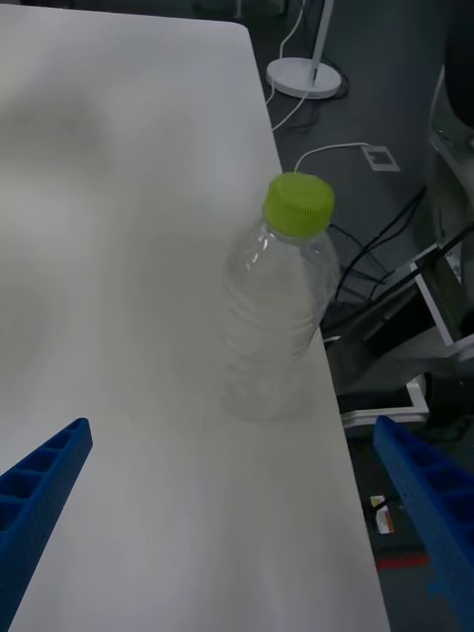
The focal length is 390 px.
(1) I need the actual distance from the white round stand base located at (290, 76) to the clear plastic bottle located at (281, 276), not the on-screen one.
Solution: About 2.477 meters apart.
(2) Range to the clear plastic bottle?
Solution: The clear plastic bottle sits about 0.190 meters away.
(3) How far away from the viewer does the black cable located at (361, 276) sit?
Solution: I'd estimate 1.437 meters.
